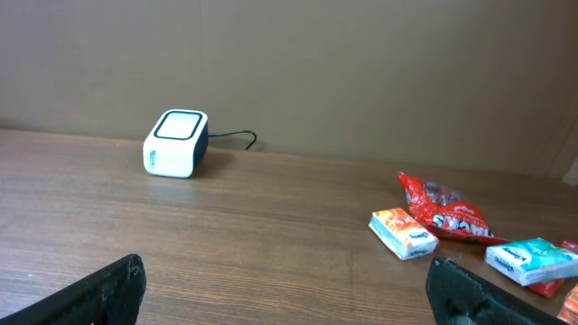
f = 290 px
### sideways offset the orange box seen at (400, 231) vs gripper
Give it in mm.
Right: 142 millimetres

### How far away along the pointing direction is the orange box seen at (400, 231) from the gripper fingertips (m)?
Approximately 0.23 metres

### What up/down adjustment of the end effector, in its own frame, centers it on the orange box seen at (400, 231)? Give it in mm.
Down: 161 millimetres

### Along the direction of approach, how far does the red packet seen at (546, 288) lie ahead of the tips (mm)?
Approximately 172 millimetres

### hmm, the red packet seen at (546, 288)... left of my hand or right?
Right

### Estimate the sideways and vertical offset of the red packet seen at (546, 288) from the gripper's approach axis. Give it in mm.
Right: 295 millimetres, then down: 197 millimetres

